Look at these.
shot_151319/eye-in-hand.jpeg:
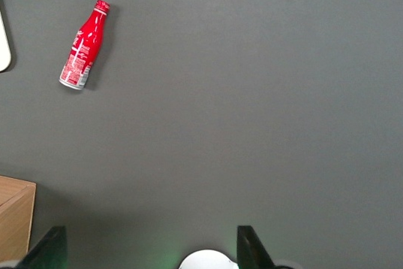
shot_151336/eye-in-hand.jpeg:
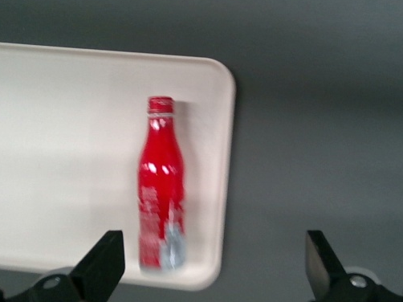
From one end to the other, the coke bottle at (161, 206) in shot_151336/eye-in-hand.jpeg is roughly 190 mm.
